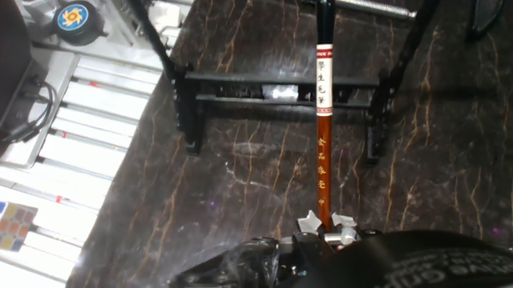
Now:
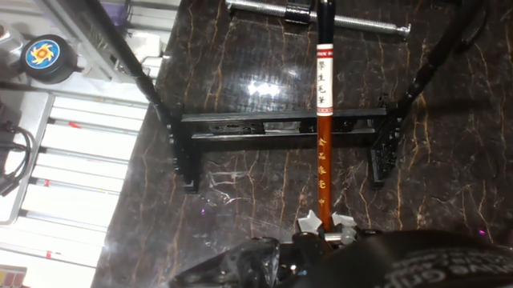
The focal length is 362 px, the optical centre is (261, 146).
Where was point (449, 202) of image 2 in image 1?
[441, 184]
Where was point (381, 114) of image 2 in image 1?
[374, 85]
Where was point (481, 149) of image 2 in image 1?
[481, 136]
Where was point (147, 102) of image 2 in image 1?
[161, 68]
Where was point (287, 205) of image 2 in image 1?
[281, 173]
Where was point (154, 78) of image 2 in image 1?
[171, 47]
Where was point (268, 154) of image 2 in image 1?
[269, 124]
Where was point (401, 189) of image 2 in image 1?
[395, 168]
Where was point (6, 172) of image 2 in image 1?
[29, 120]
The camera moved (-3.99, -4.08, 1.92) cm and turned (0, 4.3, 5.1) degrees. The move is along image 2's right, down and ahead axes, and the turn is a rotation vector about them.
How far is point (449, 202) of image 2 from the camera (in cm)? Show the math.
Match in image 1: (441, 184)
Lens distortion: small
Without the rotation = (441, 184) rotated by (0, -4.3, -5.1) degrees = (411, 168)
Parallax in x = 411 - 449 = -38 px
Pixels from centre = 411 - 261 = 150 px
Depth = (focal length * move right - pixels from centre * move ahead) / parallax = (362 * (-3.99) - 150 * 1.92) / (-38) = (-1444.38 - 288) / (-38) = -1732.38 / (-38) = 45.6 cm
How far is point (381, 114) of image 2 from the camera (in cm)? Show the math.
Match in image 1: (374, 85)
Lens distortion: small
Without the rotation = (374, 85) rotated by (0, -4.3, -5.1) degrees = (339, 78)
Parallax in x = 339 - 381 = -42 px
Pixels from centre = 339 - 261 = 78 px
Depth = (focal length * move right - pixels from centre * move ahead) / parallax = (362 * (-3.99) - 78 * 1.92) / (-42) = (-1444.38 - 149.76) / (-42) = -1594.14 / (-42) = 38.0 cm
